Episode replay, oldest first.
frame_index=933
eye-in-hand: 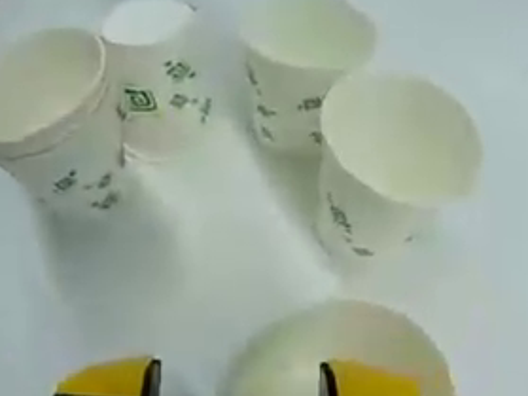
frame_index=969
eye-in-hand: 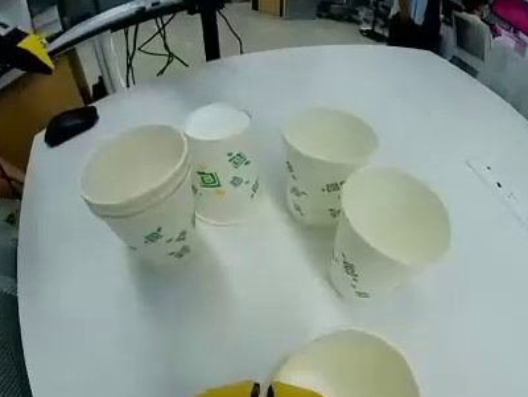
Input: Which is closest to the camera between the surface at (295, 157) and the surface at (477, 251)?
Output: the surface at (295, 157)
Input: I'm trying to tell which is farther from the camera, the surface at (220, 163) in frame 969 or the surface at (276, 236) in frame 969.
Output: the surface at (276, 236) in frame 969
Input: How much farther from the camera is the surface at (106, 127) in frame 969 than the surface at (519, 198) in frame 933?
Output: 4.5 inches
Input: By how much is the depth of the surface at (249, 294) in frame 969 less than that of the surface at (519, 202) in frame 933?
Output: 1.8 inches
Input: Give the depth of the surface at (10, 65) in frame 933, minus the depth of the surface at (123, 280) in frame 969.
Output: -1.9 inches
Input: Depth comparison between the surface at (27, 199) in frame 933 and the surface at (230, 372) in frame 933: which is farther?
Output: the surface at (27, 199) in frame 933
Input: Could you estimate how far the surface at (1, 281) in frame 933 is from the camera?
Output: 7.7 inches
